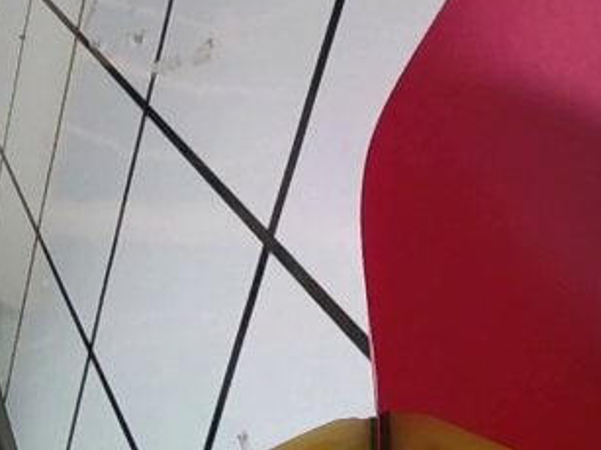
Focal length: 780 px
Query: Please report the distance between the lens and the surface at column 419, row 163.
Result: 13.9 centimetres
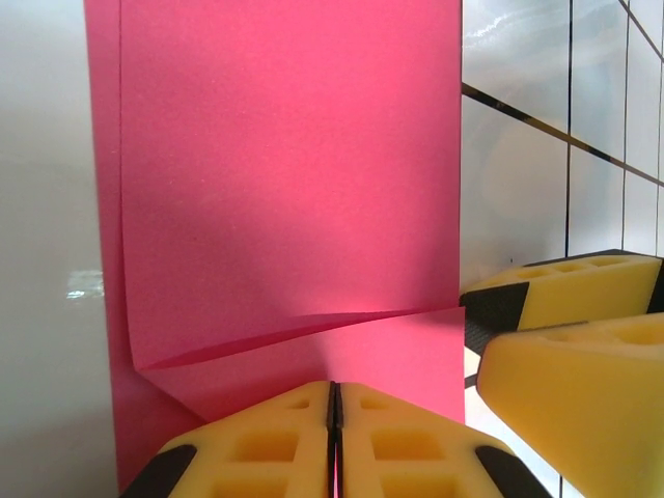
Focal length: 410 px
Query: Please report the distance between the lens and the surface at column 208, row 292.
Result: 7.9 centimetres
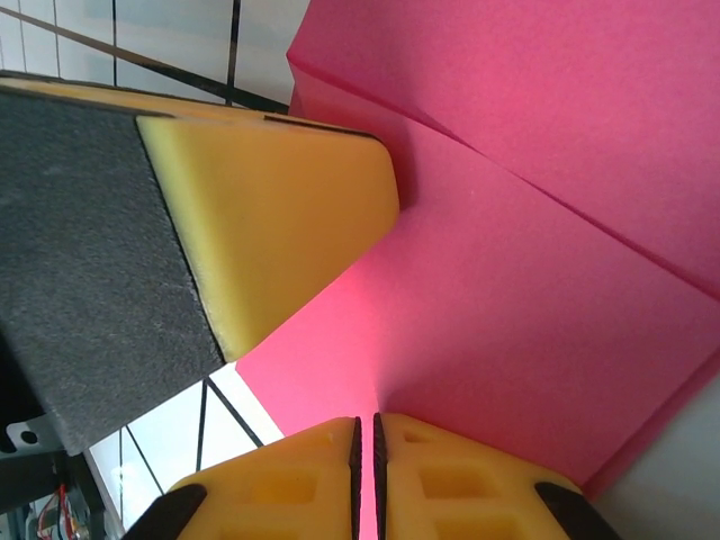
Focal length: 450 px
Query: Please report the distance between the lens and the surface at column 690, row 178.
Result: 5.3 centimetres
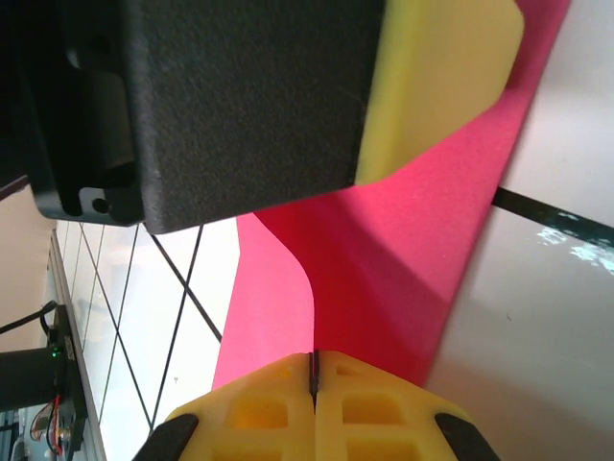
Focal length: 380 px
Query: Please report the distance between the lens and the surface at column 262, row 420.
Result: 7.2 centimetres
